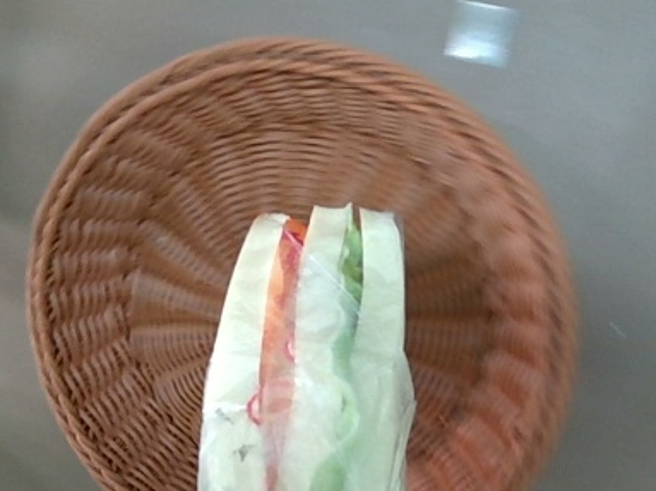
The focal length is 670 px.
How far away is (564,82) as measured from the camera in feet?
1.16

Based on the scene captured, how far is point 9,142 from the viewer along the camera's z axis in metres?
0.42

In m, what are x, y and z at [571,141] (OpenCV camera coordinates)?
(0.130, -0.055, 0.356)

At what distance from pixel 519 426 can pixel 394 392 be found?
0.711 feet

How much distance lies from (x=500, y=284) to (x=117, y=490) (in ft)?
0.81

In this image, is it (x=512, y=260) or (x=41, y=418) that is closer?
(x=512, y=260)

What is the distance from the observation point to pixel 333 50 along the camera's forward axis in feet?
1.04

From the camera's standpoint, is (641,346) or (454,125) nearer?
(454,125)

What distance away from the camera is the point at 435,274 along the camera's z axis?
1.202ft

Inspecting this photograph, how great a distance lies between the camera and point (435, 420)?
0.37 m

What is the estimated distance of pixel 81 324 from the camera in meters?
0.39

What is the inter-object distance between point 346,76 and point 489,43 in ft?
0.30

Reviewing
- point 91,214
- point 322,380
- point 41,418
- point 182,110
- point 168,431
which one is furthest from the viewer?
point 41,418

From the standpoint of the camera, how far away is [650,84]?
0.34m

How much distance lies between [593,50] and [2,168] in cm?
35.8

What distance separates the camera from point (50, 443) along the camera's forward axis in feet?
1.48

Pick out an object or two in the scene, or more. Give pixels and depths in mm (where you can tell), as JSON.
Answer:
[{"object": "round reddish-brown woven wicker basket", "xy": [132, 281], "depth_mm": 405}, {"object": "clear-wrapped triangular white-bread sandwich", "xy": [300, 435]}]

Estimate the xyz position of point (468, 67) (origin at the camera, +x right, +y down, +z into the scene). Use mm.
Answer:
(76, -95, 362)
